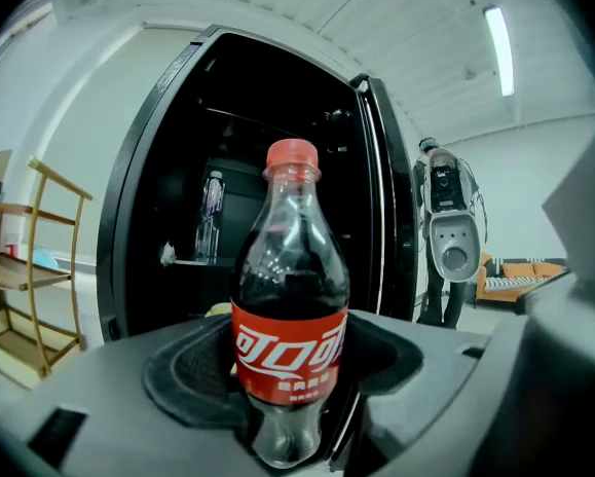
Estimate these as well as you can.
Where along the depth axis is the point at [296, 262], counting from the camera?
6.2cm
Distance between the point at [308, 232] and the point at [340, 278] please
2.6cm
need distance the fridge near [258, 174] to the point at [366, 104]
35.8cm
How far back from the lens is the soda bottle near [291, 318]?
5.8cm
